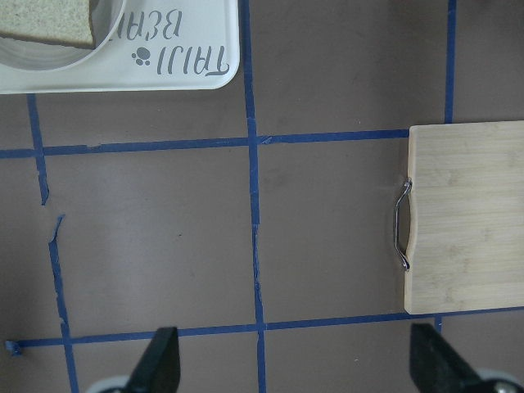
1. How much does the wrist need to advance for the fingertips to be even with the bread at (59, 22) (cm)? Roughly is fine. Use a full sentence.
The remaining forward travel before the fingers are even with the bread at (59, 22) is 23 cm.
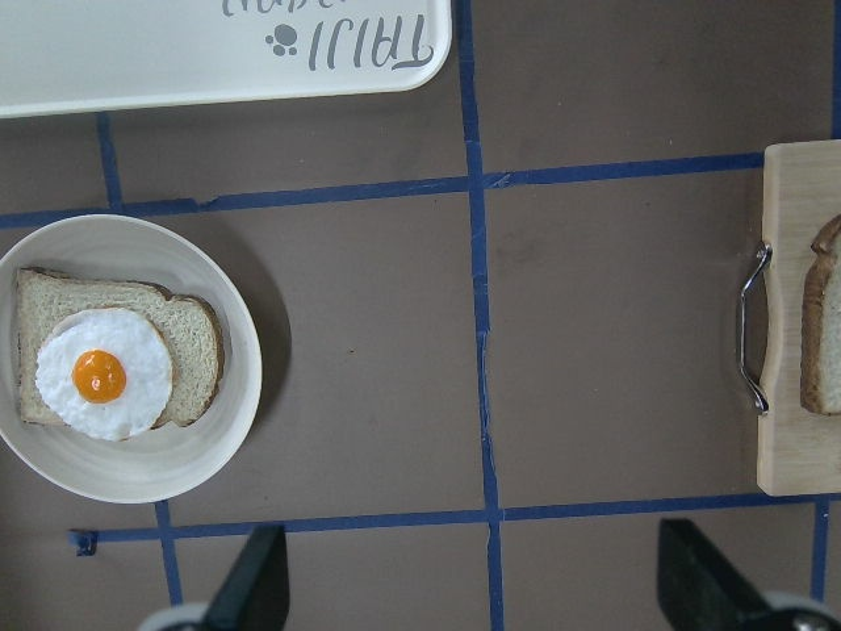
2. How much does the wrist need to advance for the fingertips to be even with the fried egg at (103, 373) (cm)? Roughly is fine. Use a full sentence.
The remaining forward travel before the fingers are even with the fried egg at (103, 373) is 24 cm.
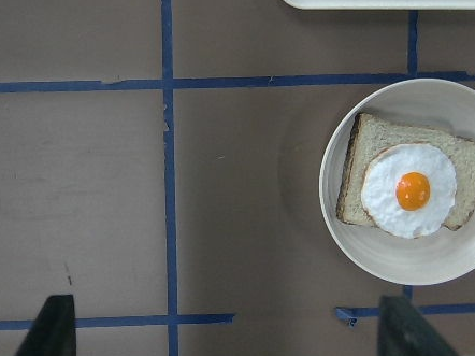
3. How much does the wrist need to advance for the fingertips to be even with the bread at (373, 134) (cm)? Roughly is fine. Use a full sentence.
The remaining forward travel before the fingers are even with the bread at (373, 134) is 32 cm.
